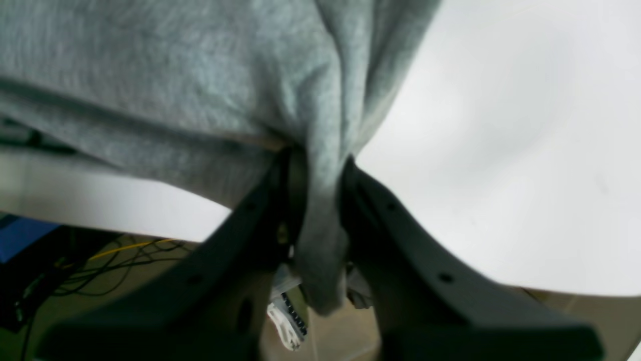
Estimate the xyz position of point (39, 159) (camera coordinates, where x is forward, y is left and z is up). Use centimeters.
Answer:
(13.4, 14.0, 1.1)

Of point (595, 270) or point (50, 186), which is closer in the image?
point (50, 186)

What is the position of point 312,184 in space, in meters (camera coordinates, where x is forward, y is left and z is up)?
(0.093, 0.003, -0.001)

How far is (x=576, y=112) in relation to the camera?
0.536ft

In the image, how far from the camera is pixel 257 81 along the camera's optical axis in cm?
10.3

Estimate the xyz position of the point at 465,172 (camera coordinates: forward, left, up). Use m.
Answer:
(0.169, -0.089, 0.005)

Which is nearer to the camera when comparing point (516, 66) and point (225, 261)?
point (225, 261)

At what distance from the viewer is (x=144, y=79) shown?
0.330 feet

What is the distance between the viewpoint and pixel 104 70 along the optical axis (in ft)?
0.33

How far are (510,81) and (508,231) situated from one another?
0.10m

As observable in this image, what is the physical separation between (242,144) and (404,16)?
0.08m

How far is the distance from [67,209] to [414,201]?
0.644 feet

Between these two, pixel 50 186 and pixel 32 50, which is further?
pixel 50 186

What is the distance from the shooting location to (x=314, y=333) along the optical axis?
3.358 feet

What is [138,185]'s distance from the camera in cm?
14.6

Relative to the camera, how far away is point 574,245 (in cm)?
20.4

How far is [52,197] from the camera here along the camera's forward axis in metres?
0.14

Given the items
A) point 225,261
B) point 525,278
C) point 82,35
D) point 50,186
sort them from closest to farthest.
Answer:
1. point 225,261
2. point 82,35
3. point 50,186
4. point 525,278

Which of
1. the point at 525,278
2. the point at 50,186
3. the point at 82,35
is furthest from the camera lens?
the point at 525,278

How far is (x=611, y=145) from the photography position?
17.6cm

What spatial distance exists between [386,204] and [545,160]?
0.509 ft

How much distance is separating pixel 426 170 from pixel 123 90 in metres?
0.15

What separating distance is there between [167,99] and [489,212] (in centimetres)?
19.4
